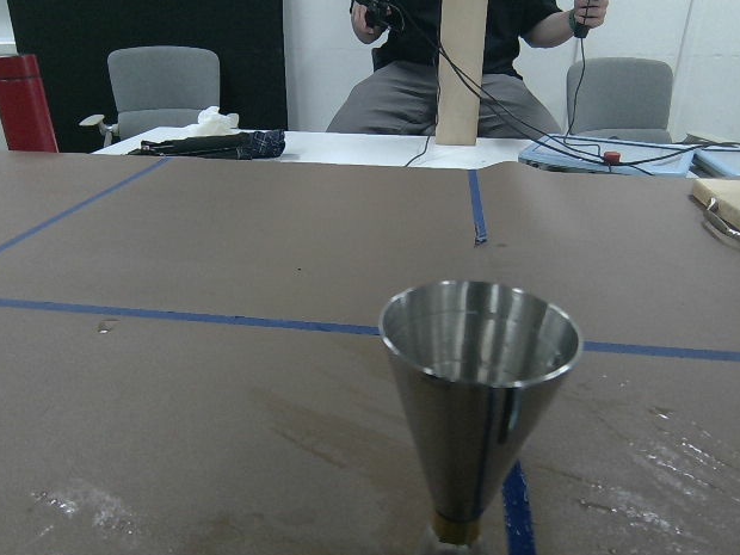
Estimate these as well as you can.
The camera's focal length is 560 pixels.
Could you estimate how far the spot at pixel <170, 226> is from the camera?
About 52.2 cm
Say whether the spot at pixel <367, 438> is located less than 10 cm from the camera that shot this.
No
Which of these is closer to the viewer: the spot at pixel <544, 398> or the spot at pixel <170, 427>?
The spot at pixel <544, 398>
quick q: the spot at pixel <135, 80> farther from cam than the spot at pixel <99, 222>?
Yes
